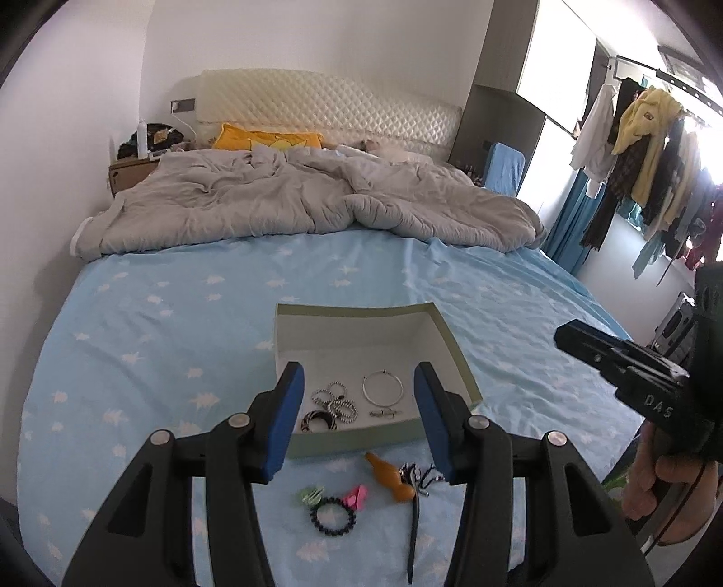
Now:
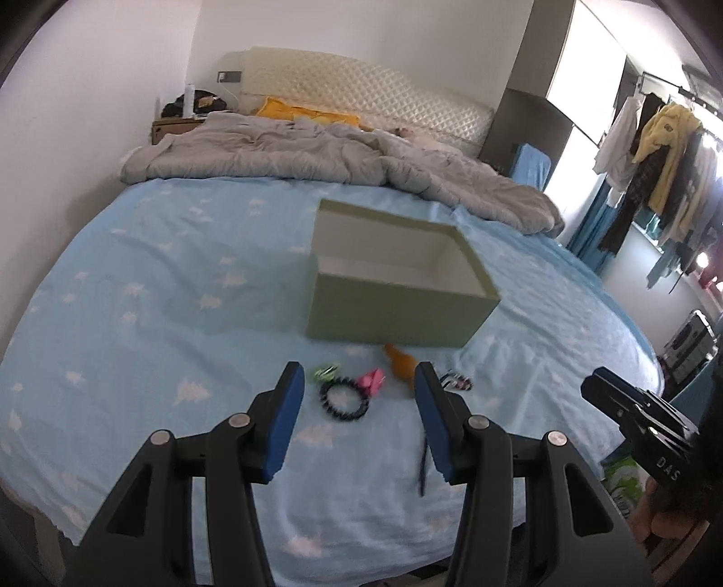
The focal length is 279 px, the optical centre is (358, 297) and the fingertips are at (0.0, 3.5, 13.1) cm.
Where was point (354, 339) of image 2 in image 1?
[334, 454]
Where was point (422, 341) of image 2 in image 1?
[403, 441]
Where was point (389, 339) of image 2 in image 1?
[369, 448]
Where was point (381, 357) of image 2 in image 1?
[362, 466]
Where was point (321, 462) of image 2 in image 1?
[322, 573]
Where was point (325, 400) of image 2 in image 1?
[316, 519]
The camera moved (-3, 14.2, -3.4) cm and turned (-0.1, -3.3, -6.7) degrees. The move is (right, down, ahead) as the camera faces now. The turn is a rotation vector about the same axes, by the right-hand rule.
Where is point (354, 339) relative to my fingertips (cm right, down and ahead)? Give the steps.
Same point in image 1: (334, 454)
Lens distortion: too large to triangulate
Depth by eye: about 34.5 cm
Right of the camera = (x - centre x) * depth / focal length = (354 - 358) * 34.5 / 279 = -0.5 cm
Down from the camera = (y - centre y) * depth / focal length = (339 - 297) * 34.5 / 279 = 5.2 cm
From the fingertips = (right, down, depth) - fingertips = (-0.5, 5.2, 34.5) - (0.0, 3.5, 13.1) = (-0.5, 1.7, 21.4) cm
Would closing now pinch that exact spot? no
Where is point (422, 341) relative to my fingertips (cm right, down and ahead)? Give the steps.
Same point in image 1: (403, 441)
Lens distortion: too large to triangulate
Depth by eye: about 36.4 cm
Right of the camera: about 8.5 cm
Down from the camera: about 5.9 cm
From the fingertips = (right, down, depth) - fingertips = (8.5, 5.9, 36.4) - (0.0, 3.5, 13.1) = (8.5, 2.4, 23.3) cm
Would closing now pinch that exact spot? no
